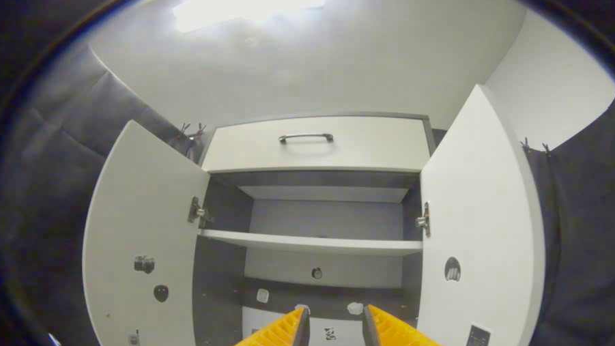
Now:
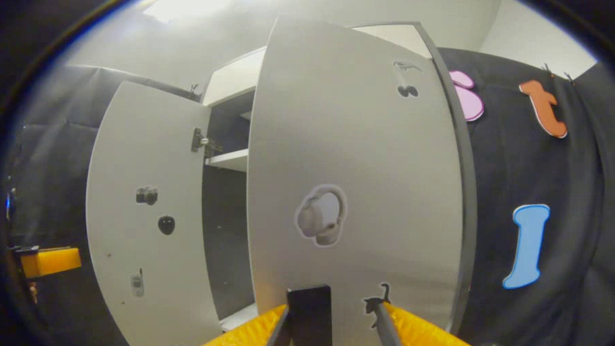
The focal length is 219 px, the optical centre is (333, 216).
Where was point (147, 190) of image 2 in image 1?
[145, 259]
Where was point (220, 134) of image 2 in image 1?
[214, 204]
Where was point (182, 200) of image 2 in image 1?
[176, 270]
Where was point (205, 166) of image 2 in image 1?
[199, 237]
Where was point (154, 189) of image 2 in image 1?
[151, 258]
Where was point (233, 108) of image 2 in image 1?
[232, 180]
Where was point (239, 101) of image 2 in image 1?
[240, 175]
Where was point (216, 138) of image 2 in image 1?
[211, 209]
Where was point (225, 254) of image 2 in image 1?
[208, 320]
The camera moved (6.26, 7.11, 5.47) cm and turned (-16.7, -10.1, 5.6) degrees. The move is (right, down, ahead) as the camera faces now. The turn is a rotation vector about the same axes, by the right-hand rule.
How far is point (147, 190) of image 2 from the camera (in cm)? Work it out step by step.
In image 1: (145, 259)
Lens distortion: too large to triangulate
Depth by eye ≈ 27.6 cm
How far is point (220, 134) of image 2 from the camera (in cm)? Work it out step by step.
In image 1: (214, 204)
Lens distortion: too large to triangulate
Depth by eye ≈ 44.8 cm
